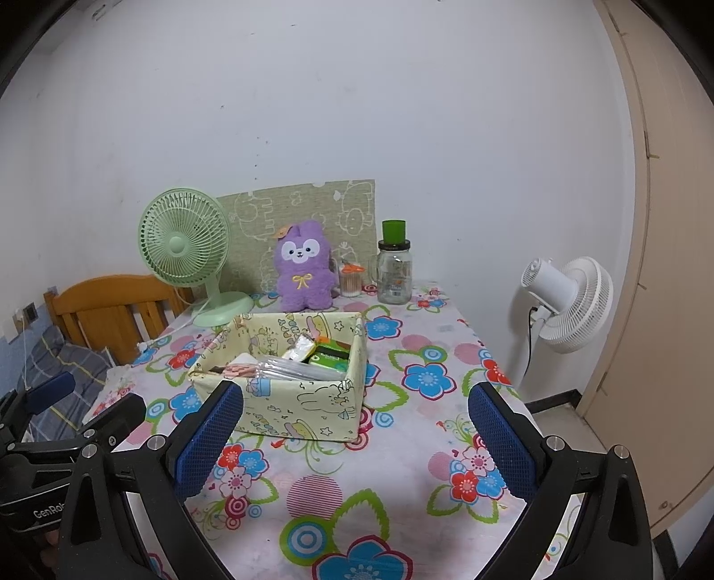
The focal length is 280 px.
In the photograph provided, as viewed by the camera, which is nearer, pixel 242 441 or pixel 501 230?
pixel 242 441

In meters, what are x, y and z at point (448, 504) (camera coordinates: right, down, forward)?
(0.091, 0.195, 0.206)

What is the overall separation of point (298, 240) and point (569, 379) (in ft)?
4.33

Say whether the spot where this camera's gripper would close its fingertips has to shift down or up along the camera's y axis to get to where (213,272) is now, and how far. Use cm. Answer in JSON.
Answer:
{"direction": "up", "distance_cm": 10.6}

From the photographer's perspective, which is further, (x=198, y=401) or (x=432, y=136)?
(x=432, y=136)

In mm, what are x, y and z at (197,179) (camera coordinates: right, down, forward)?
(-426, -341, 596)

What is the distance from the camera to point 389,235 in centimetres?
56.7

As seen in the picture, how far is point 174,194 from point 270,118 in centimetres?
31.5

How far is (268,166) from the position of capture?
602 millimetres

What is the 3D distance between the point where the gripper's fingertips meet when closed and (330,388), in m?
0.13

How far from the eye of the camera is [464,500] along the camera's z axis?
0.21 meters

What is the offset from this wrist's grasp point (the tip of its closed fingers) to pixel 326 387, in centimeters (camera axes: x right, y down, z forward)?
(-2.8, 4.1, 12.1)

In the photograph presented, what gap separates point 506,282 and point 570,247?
29.4 cm

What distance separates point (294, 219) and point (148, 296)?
53.4 cm

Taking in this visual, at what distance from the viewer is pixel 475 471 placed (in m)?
0.24

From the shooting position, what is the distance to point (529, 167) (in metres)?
0.60

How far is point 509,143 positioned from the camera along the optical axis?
1.897 ft

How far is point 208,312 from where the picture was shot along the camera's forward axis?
597 mm

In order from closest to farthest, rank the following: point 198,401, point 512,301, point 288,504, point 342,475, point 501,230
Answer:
point 288,504 → point 342,475 → point 198,401 → point 501,230 → point 512,301

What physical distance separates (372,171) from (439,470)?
632mm

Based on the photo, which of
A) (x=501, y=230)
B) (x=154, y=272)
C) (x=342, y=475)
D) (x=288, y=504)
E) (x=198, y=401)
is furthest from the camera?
(x=501, y=230)

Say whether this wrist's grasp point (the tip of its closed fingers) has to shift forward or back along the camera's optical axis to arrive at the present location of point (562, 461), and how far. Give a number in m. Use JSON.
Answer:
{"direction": "back", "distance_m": 0.077}

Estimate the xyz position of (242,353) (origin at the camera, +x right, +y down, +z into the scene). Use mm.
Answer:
(-161, 69, 369)

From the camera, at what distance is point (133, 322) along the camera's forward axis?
74.5 cm

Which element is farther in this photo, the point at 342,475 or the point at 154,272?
the point at 154,272

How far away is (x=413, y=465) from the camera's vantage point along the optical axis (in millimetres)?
256

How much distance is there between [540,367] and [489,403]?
1.14m
